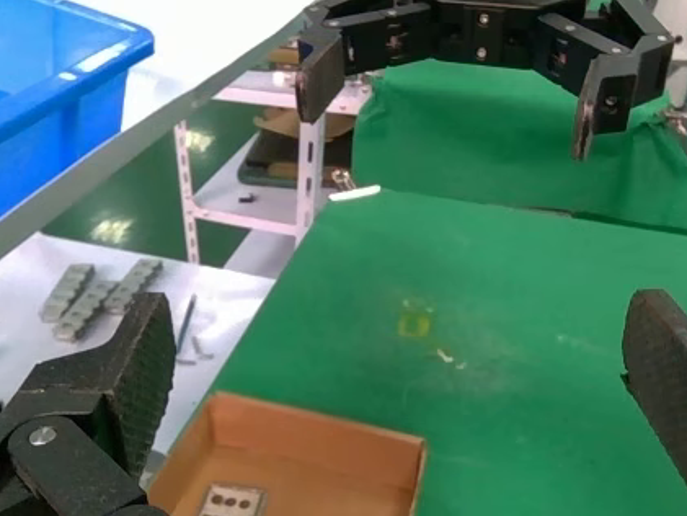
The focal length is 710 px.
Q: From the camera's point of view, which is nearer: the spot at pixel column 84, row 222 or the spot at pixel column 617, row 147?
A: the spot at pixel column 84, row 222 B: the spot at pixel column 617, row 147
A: B
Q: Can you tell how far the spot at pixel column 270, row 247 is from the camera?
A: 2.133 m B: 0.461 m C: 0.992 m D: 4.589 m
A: A
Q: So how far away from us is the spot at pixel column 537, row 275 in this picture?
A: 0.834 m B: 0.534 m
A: A
